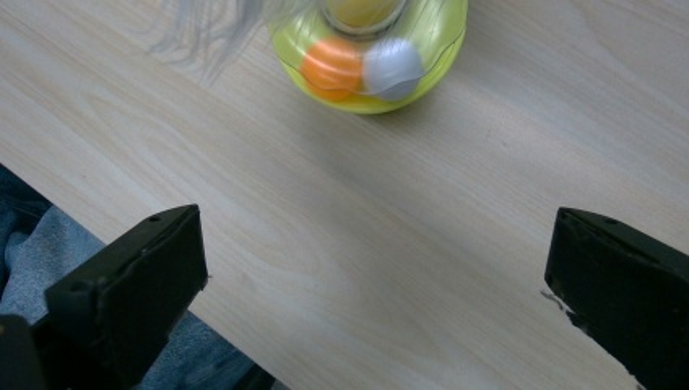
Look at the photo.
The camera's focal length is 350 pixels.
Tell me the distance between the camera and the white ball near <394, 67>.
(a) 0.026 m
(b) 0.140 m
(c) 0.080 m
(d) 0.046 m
(b) 0.140 m
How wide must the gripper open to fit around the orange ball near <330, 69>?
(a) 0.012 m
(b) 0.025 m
(b) 0.025 m
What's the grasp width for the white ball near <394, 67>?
0.023 m
